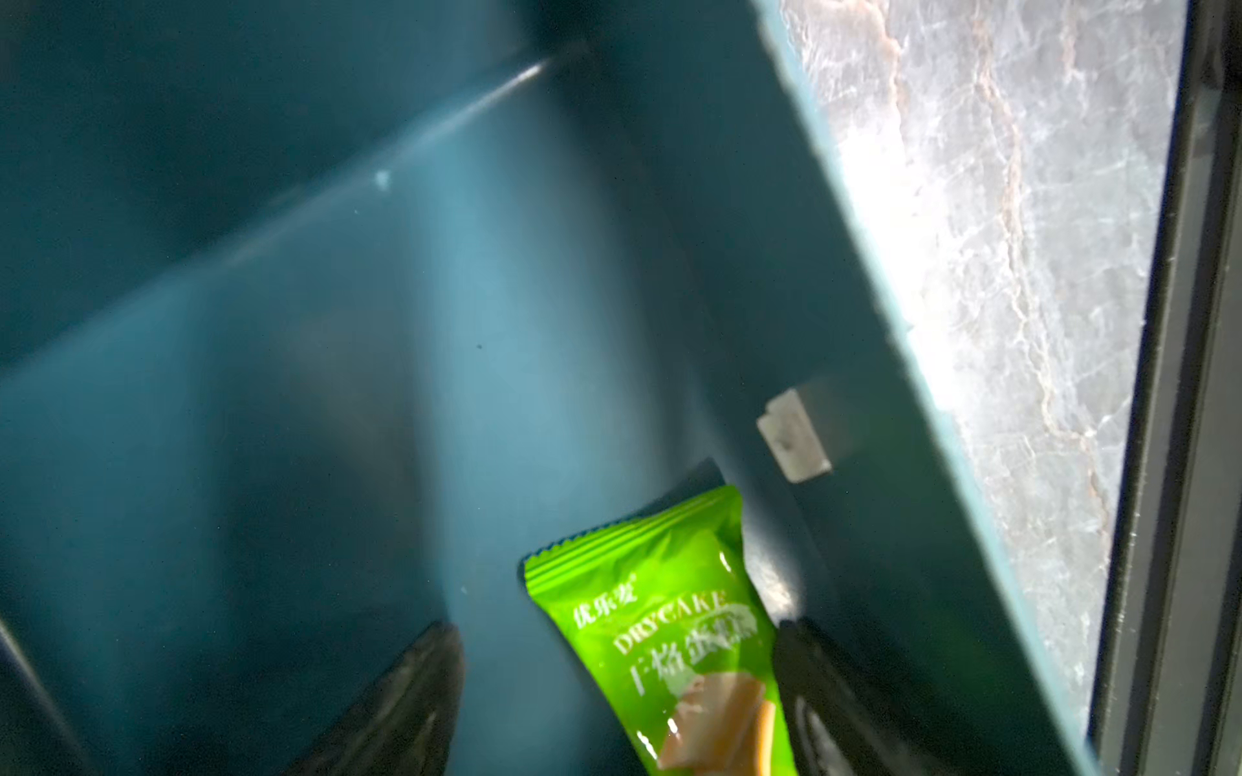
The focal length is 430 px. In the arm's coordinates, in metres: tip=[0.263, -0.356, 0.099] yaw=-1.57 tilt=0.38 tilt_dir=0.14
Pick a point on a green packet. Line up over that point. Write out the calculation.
Green packet: at (672, 625)
Where the gripper would land: (620, 607)
Gap right in the image ~ 0.013 m
Gap up in the image ~ -0.004 m
Image right, in the arm's axes = (cos(yaw), sin(yaw)) = (cos(-1.57), sin(-1.57)) = (0.001, -1.000)
Image up, in the arm's axes = (-sin(yaw), cos(yaw)) = (1.000, 0.001)
Move = gap right * image right + gap up * image up = 0.013 * (0.001, -1.000) + (-0.004) * (1.000, 0.001) = (-0.004, -0.013) m
Target = tip + move = (0.263, -0.356) + (-0.004, -0.013) = (0.259, -0.369) m
Distance to move = sqrt((-0.004)**2 + (-0.013)**2) = 0.014 m
Already lined up (within 0.02 m)? 0.014 < 0.02, so yes
